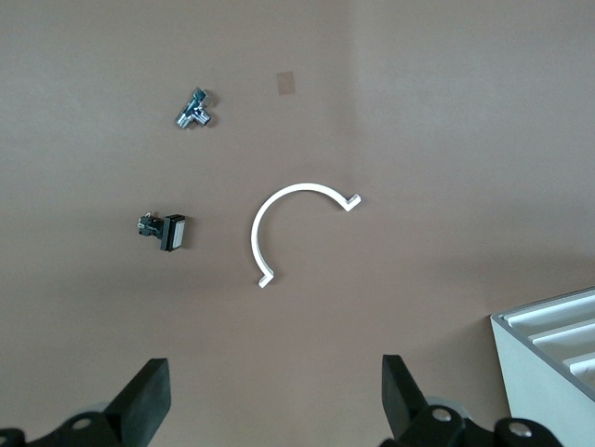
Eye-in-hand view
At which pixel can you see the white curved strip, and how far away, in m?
x=271, y=202, 0.528 metres
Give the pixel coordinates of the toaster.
This image doesn't seem to have a toaster in it.
